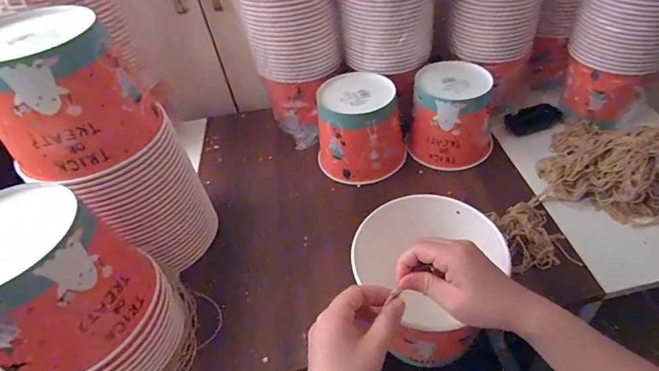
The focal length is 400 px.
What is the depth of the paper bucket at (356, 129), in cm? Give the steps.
Edges: (359, 72), (359, 186)
Real span ~ 19.7 cm
Apparent span = 186 - 72 = 114 px
Depth = focal length * real span / apparent span = 400 * 19.7 / 114 = 69.1 cm
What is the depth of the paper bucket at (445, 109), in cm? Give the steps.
Edges: (450, 60), (450, 171)
Real span ~ 19.5 cm
Apparent span = 171 - 60 = 111 px
Depth = focal length * real span / apparent span = 400 * 19.5 / 111 = 70.3 cm
